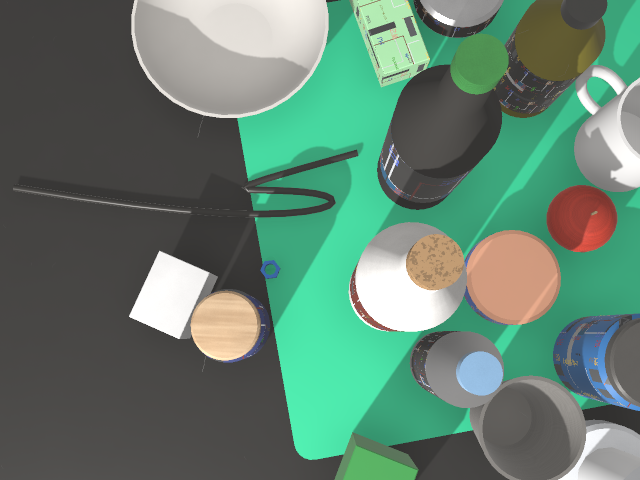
From the block near (172,295), how far is the jar near (230,325)? -> 0.074 m
Give the 3D distance separating the bottle near (549,53) and the can near (511,278). -> 0.199 m
Distance of the can near (511,278) from camera < 1 m? (Y/N) -> Y
Please identify which of the point at (58,51) and the bottle near (549,53) is nearest the camera. -> The bottle near (549,53)
how far apart the point at (58,51) and the point at (498,90) -> 0.423 m
